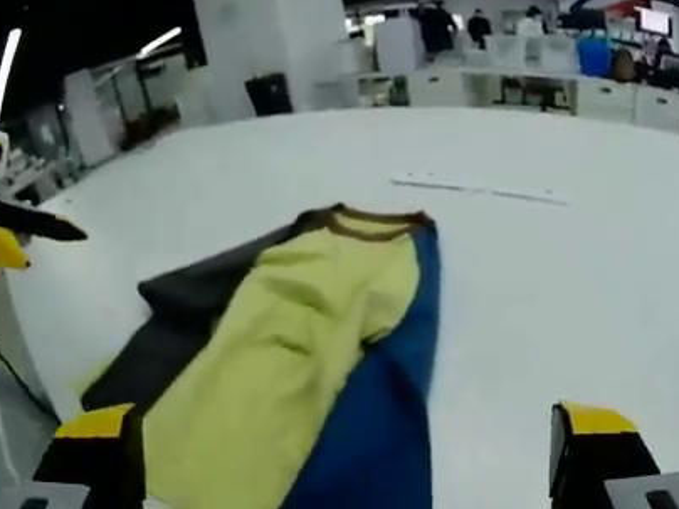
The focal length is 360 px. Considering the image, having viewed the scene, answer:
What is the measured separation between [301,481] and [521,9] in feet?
23.832

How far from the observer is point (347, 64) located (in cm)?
248.1

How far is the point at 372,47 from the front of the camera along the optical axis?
2438 millimetres

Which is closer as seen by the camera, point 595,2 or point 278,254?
point 278,254

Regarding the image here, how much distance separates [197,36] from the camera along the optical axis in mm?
2928

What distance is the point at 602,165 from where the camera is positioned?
0.513 meters

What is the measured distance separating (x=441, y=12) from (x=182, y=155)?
3.943 metres

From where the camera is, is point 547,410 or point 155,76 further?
point 155,76

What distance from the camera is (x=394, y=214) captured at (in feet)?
1.520

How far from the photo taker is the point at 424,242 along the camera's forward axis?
0.386m

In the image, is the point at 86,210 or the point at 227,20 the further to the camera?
the point at 227,20

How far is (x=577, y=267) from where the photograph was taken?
0.316 m

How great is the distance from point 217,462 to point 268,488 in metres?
0.046

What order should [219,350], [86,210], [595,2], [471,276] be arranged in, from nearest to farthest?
[219,350] → [471,276] → [86,210] → [595,2]

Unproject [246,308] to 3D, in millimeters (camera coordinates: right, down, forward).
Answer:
(-90, 52, 333)

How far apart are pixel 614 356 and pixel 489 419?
0.123 metres

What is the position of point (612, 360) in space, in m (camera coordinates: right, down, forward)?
(0.219, 0.086, 0.216)

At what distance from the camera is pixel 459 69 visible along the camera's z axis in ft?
6.649

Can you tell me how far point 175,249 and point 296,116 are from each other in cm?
94.2

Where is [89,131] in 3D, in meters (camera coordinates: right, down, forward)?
(-3.965, -1.941, 4.402)

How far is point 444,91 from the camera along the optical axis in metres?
2.151

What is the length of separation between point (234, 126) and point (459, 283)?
54.20 inches

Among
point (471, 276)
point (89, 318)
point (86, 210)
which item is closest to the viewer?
point (471, 276)
